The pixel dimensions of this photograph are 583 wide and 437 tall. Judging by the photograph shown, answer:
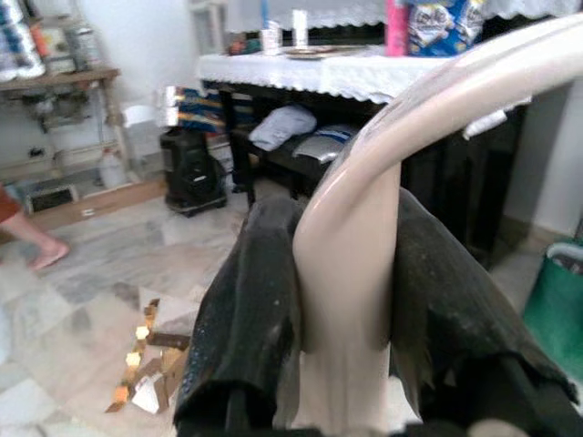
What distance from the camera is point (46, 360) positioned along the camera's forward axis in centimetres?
104.1

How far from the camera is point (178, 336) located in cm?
106.6

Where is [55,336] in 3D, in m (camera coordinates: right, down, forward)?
(-0.702, 0.373, 1.121)

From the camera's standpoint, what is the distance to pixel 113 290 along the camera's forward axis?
1.300 metres

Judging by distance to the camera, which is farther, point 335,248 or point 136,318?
point 136,318

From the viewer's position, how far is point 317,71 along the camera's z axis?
3.789 feet

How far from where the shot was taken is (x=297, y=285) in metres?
0.065

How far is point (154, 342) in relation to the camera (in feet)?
3.478

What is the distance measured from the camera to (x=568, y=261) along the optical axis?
93.3cm

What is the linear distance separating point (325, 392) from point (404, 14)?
105.3cm

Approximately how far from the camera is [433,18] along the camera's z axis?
0.890 metres

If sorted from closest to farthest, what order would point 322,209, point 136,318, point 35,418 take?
point 322,209 < point 35,418 < point 136,318

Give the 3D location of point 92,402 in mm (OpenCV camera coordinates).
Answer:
(-483, 470, 917)

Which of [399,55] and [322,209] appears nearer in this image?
[322,209]

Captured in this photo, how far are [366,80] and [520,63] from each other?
1.031m

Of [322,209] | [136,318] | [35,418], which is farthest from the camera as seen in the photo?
[136,318]

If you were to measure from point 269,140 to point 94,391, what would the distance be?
899 millimetres

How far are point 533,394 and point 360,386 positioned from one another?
32 mm

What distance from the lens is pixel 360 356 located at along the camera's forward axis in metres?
0.076

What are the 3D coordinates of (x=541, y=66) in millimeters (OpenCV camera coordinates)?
(43, -25, 62)

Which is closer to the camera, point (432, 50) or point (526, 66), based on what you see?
point (526, 66)

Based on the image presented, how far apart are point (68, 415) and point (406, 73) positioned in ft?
3.843

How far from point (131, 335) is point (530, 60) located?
1.227 m
